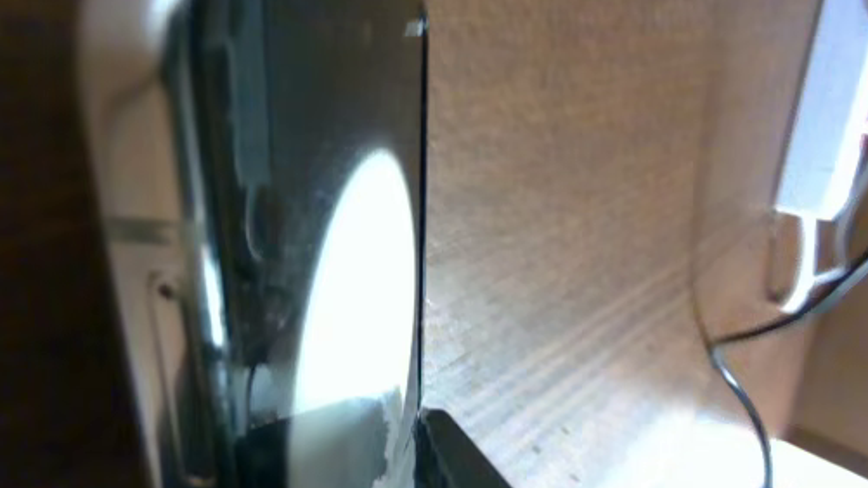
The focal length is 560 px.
The in-plane displacement between the gripper axis and the phone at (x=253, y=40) amounts to 1.1 cm to the left and 6.5 cm up.
